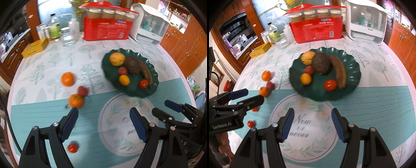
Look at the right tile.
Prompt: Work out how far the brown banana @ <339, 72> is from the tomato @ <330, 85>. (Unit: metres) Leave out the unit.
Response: 0.048

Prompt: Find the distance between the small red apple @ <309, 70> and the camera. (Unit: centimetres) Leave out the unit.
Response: 24.1

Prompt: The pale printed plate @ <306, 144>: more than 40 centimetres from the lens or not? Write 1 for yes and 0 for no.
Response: 0

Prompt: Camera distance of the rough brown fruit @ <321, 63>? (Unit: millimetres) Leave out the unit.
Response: 218

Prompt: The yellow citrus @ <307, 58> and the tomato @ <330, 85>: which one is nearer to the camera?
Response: tomato

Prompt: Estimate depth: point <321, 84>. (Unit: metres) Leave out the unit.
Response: 0.237

